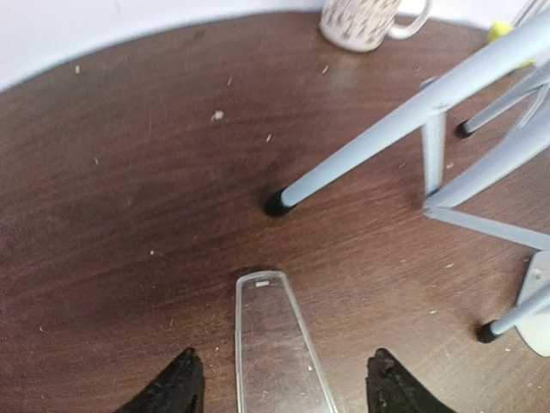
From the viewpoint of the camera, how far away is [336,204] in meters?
0.249

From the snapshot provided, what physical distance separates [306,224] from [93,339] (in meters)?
0.203

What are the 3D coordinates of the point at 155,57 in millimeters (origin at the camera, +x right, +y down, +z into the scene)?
(-151, -187, 286)

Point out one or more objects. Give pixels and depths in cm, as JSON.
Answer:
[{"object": "cover", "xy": [279, 344], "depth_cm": 20.5}]

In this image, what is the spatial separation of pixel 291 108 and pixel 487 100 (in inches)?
12.60

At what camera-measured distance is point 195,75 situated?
0.281 meters

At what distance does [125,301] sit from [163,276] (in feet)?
0.126

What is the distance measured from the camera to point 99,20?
26.8cm

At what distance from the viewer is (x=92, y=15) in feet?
0.845

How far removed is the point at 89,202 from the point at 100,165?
3.8 cm

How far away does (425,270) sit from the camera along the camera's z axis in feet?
0.785

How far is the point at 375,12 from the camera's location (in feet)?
0.862

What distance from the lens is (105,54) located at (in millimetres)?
283

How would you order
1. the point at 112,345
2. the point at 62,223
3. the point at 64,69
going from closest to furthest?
the point at 112,345 < the point at 62,223 < the point at 64,69

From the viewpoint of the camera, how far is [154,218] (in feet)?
0.737

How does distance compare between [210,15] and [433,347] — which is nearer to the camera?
[433,347]

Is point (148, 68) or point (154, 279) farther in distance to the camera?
point (148, 68)

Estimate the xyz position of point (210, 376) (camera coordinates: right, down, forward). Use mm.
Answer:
(-54, 121, 190)
